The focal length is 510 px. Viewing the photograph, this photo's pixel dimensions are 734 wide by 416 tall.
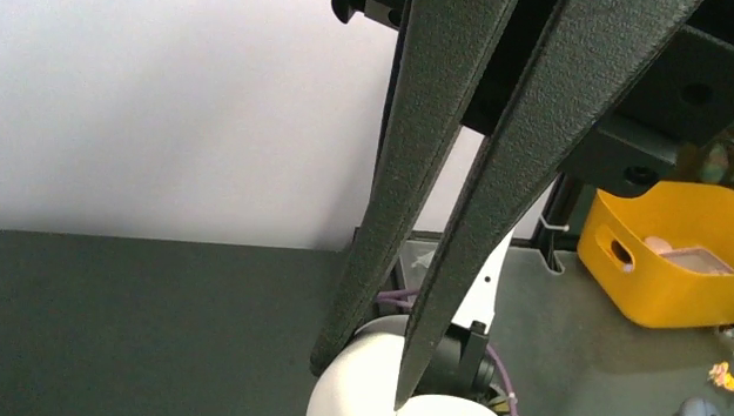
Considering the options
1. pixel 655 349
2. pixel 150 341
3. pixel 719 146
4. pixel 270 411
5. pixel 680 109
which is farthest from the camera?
pixel 719 146

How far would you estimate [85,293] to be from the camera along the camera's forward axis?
1.924 feet

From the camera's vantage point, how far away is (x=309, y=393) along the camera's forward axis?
0.518 m

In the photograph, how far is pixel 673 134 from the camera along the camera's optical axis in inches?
4.63

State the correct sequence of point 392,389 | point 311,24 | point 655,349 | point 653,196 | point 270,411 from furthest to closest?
point 653,196, point 655,349, point 311,24, point 270,411, point 392,389

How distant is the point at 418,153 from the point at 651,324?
702 mm

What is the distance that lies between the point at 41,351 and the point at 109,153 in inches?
9.90

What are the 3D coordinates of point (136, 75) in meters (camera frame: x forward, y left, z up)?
(0.606, 0.264, 0.152)

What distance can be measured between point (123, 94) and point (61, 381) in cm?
32.1

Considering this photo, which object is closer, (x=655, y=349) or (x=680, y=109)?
(x=680, y=109)

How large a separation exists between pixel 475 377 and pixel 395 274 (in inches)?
10.79

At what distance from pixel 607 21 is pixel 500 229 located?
36mm

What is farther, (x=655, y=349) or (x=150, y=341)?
(x=655, y=349)

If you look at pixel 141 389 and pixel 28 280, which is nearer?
pixel 141 389

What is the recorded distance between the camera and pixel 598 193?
2.345ft

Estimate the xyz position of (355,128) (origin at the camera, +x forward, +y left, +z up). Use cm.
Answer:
(66.7, 1.4, 10.2)

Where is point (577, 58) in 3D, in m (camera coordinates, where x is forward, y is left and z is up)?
(0.077, -0.032, 0.023)

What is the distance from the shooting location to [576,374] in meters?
0.585

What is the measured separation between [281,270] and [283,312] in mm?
73

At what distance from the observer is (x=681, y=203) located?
799 mm

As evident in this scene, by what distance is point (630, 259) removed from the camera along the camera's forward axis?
2.219 feet

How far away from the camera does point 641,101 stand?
11.4 centimetres

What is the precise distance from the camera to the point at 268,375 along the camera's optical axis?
1.738 feet
